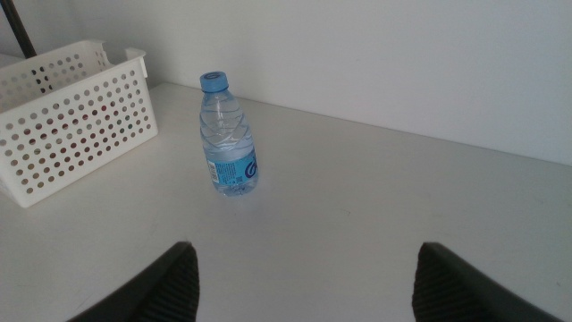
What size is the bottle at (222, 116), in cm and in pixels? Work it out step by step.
Actual size ≈ 16.3 cm
Edges: (213, 71), (238, 194)
Apparent size = √((238 - 213)² + (194 - 71)²) = 126 px
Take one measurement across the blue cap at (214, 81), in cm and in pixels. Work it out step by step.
Actual size ≈ 3.1 cm
Edges: (200, 81), (227, 81)
Apparent size = 227 - 200 = 27 px
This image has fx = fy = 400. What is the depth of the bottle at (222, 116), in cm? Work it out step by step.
Depth = focal length · actual size / apparent size = 400 · 16.3 / 126 = 51.7 cm
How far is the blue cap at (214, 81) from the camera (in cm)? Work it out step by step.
Depth = focal length · actual size / apparent size = 400 · 3.1 / 27 = 45.9 cm
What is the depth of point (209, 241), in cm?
48.1
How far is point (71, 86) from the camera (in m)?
0.552
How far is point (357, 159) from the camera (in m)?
0.596
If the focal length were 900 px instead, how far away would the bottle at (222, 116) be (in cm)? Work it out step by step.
Depth = focal length · actual size / apparent size = 900 · 16.3 / 126 = 116.4 cm
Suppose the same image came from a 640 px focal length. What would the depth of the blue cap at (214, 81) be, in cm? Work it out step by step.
Depth = focal length · actual size / apparent size = 640 · 3.1 / 27 = 73.5 cm
